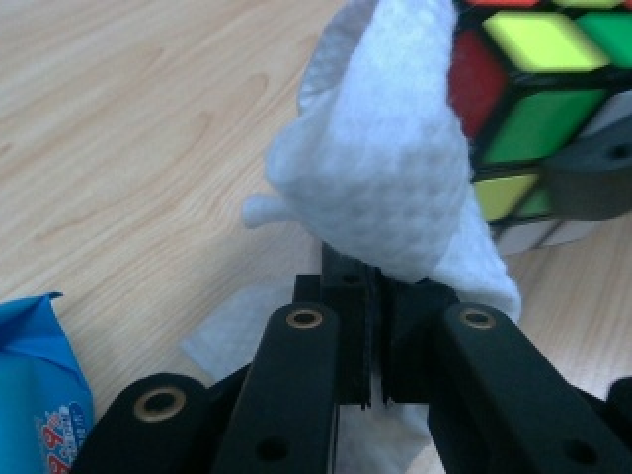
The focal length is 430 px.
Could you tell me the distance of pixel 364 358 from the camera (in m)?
0.079

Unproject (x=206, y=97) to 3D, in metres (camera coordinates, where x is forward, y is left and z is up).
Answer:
(0.227, 0.058, 0.074)

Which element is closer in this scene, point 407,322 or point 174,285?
point 407,322

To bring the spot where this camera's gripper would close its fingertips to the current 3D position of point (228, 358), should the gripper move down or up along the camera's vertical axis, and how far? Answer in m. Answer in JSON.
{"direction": "down", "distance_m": 0.033}

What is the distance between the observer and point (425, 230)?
0.233ft

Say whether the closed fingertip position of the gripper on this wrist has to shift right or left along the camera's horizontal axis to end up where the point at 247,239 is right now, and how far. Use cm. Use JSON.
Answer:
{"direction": "left", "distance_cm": 4.1}

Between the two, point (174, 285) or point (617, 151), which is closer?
point (617, 151)

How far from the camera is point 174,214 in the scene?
18.5 cm

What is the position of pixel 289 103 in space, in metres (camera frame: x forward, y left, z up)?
(0.225, 0.014, 0.070)

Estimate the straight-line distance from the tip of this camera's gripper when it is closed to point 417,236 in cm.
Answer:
4.1

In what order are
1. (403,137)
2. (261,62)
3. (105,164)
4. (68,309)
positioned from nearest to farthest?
(403,137) → (68,309) → (105,164) → (261,62)

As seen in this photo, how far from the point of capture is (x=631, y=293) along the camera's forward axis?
167 millimetres

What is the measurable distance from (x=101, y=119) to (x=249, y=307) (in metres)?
0.137

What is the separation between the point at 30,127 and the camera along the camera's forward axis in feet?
0.698

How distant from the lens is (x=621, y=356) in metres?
0.153

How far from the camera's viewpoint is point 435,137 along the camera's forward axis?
0.061 m

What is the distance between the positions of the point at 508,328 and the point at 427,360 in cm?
1.6

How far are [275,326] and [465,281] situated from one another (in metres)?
0.038

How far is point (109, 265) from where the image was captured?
0.170 m

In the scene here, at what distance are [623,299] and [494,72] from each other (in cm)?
14.8

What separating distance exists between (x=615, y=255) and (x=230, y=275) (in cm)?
16.0

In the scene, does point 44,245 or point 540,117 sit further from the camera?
point 44,245

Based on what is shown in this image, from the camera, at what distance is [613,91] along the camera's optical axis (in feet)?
0.216

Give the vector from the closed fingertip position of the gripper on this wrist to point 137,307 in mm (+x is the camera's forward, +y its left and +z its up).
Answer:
(48, 80, -20)

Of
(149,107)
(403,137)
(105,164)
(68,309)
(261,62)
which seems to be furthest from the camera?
(261,62)

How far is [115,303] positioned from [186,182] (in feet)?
0.203

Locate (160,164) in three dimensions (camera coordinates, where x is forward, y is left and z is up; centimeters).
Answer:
(20.0, 7.2, 3.4)
